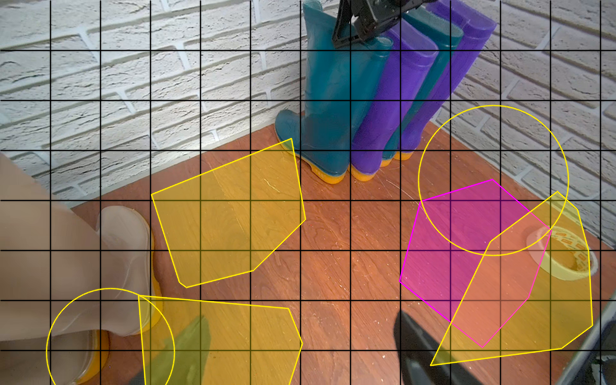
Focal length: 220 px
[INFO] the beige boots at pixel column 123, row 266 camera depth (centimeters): 31
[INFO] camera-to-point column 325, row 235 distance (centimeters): 43
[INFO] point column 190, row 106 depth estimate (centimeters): 50
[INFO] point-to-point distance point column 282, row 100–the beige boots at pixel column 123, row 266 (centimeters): 51
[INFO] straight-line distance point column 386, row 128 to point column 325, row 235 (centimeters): 22
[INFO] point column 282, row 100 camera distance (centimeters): 62
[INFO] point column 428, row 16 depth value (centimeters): 31
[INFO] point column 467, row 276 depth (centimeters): 39
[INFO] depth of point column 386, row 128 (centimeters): 38
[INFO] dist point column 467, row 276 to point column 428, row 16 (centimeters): 40
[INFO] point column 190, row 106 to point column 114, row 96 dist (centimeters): 13
